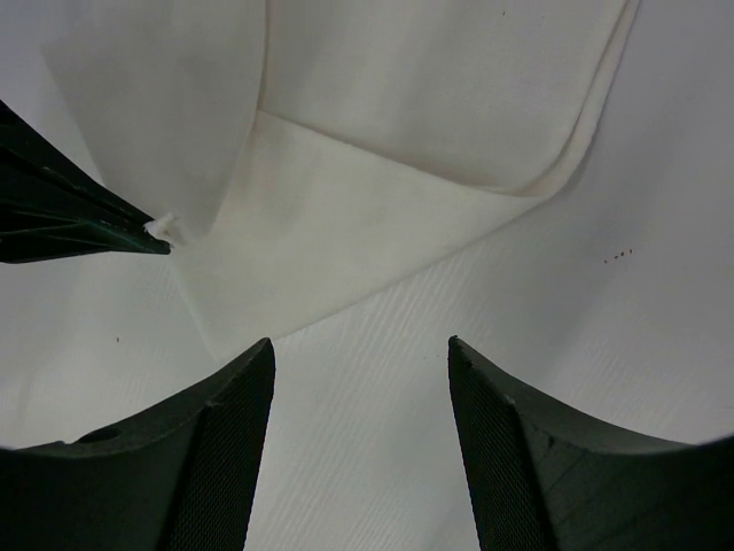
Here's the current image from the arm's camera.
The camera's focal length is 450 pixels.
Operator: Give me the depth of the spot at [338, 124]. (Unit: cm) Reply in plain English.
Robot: The distance between the camera and the spot at [338, 124] comes out to 25.5 cm.
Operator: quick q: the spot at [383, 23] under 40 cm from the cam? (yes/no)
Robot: Yes
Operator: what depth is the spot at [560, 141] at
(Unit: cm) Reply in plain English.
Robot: The range from the camera to the spot at [560, 141] is 22.3 cm.
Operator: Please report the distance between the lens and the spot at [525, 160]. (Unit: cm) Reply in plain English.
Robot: The photo places the spot at [525, 160] at a depth of 23.0 cm.
